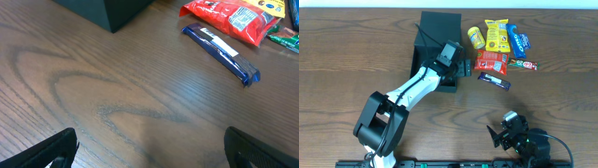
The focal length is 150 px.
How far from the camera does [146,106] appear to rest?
0.20 meters

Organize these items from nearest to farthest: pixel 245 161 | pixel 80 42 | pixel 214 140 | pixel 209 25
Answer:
pixel 245 161 → pixel 214 140 → pixel 80 42 → pixel 209 25

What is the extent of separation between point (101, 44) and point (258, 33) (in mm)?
251

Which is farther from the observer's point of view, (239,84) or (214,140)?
(239,84)

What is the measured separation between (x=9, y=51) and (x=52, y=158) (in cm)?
27.1

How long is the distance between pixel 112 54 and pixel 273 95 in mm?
245

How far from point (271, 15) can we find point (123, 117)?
0.951 feet

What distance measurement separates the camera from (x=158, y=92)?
21.3 cm

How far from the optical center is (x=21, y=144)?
0.17 m

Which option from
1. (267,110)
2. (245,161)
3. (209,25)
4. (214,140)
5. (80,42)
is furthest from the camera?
(209,25)

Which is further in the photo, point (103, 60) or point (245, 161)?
point (103, 60)

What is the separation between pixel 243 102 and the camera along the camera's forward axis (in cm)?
20.8

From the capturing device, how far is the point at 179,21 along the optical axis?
0.955ft

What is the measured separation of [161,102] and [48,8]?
0.30 metres

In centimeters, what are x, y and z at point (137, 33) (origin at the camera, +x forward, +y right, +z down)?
(27.3, -2.2, -9.1)

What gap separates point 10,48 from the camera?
0.25 metres

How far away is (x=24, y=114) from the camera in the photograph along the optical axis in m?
0.19

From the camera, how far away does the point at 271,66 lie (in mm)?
240

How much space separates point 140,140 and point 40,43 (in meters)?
0.24

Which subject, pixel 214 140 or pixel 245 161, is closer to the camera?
pixel 245 161

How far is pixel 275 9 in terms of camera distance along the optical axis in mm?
300

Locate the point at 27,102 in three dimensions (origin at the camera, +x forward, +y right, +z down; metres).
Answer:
(0.202, -0.164, 0.025)

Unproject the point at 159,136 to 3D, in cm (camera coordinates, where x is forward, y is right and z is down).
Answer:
(18.3, 1.2, 6.3)
